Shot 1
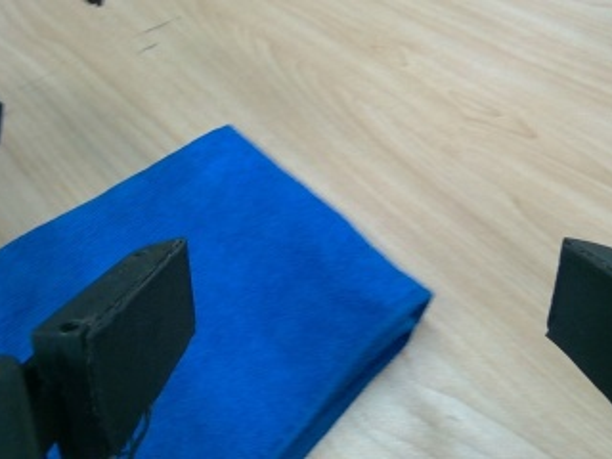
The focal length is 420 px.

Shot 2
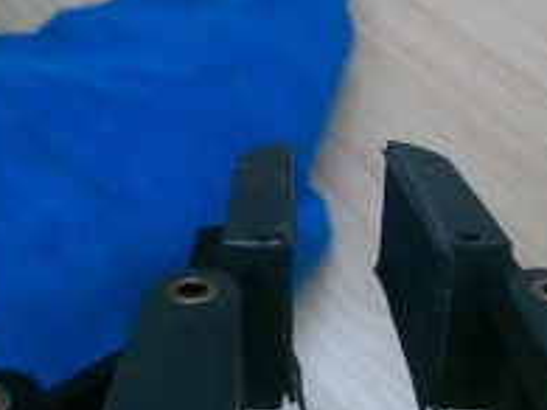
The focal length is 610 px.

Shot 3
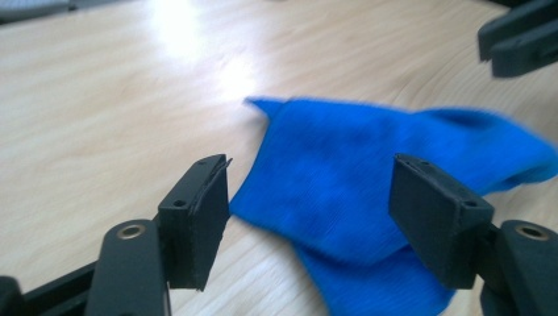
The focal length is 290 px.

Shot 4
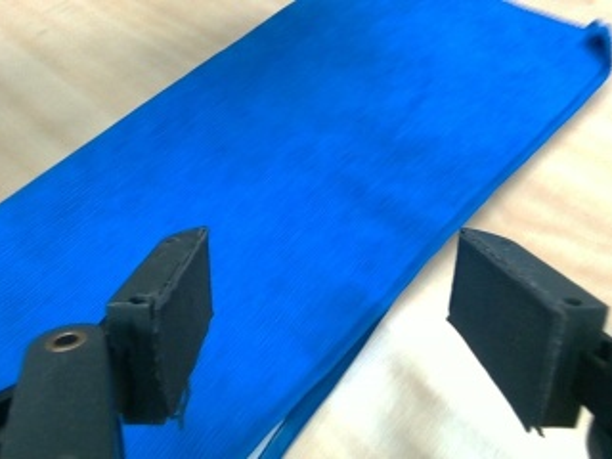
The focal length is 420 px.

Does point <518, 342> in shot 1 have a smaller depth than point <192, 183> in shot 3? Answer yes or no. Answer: No.
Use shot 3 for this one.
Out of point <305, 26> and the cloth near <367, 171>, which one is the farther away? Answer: point <305, 26>
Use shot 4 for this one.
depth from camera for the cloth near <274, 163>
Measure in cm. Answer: 18.3
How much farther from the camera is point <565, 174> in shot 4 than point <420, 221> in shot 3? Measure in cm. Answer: 9.5
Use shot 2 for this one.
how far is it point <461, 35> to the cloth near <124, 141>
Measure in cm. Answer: 13.8
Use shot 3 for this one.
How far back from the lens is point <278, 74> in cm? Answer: 27.9
